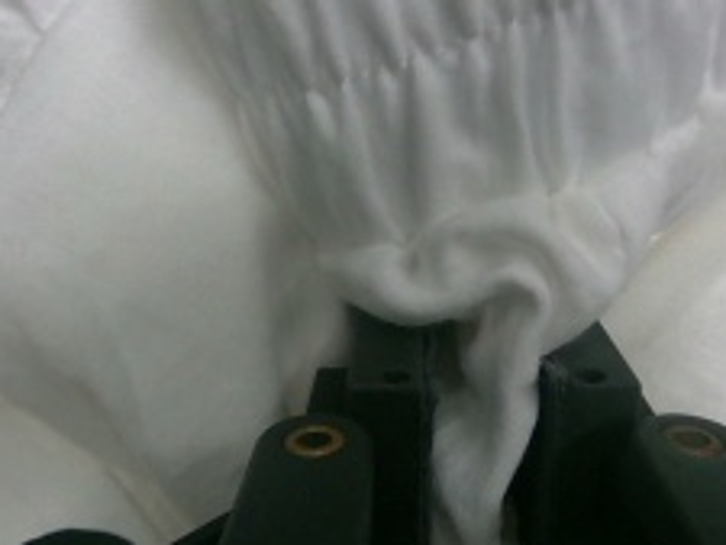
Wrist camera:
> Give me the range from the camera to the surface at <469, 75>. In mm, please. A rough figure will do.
86 millimetres
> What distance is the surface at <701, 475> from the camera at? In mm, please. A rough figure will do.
62 millimetres
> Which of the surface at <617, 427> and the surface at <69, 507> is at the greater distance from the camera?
the surface at <69, 507>
